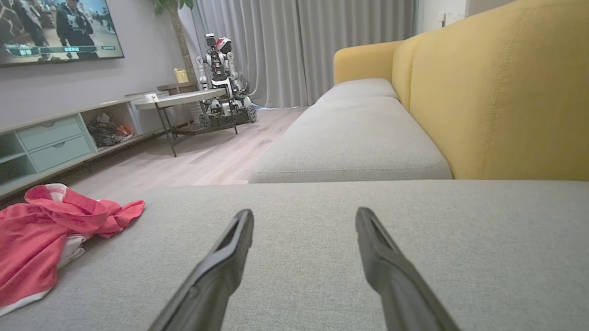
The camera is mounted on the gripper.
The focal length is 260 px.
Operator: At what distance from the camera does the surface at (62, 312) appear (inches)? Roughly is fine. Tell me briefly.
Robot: Along the camera's viewing axis, the surface at (62, 312) is 12 in out.
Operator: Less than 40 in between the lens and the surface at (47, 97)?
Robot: nope
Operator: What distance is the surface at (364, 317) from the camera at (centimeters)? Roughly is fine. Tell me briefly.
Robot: Seen from the camera, the surface at (364, 317) lies at a depth of 23 cm.
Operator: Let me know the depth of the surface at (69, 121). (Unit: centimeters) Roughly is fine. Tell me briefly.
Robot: From where the picture was taken, the surface at (69, 121) is about 186 cm away.
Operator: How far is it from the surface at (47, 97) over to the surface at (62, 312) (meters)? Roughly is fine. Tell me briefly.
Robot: Measured in 3D, the distance from the surface at (47, 97) to the surface at (62, 312) is 2.42 m.
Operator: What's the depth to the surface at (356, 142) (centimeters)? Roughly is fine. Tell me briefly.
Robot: From the lens, the surface at (356, 142) is about 75 cm away.
